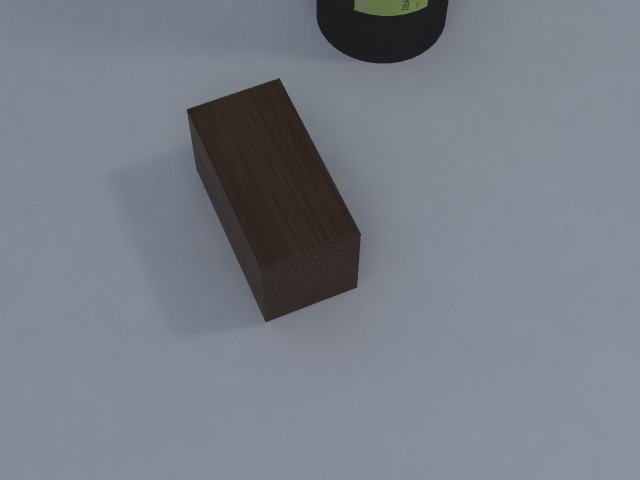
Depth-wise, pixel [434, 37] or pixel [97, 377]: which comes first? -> pixel [97, 377]
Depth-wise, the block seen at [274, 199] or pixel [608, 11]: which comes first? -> the block seen at [274, 199]
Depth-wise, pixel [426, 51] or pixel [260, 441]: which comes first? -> pixel [260, 441]
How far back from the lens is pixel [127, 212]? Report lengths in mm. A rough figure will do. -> 588 millimeters
